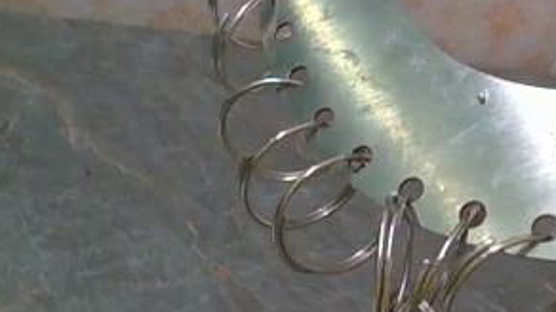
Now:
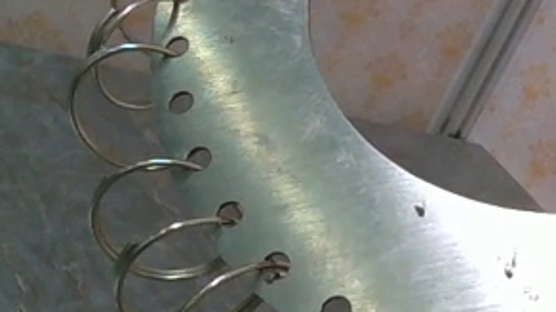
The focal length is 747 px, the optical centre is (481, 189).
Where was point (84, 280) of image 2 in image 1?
[244, 223]
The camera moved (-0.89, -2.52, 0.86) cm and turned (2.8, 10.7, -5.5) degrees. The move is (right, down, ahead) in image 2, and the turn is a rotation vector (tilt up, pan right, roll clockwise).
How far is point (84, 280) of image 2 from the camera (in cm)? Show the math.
In image 1: (244, 223)
Lens distortion: small
Corrected for the turn = (244, 223) rotated by (-2.8, -10.7, 5.5) degrees = (74, 232)
Parallax in y = 232 - 280 = -48 px
Pixels from centre = 232 - 189 = 43 px
Depth = (focal length * move down - pixels from centre * move ahead) / parallax = (747 * (-2.52) - 43 * 0.86) / (-48) = (-1882.44 - 36.98) / (-48) = -1919.42 / (-48) = 40.0 cm
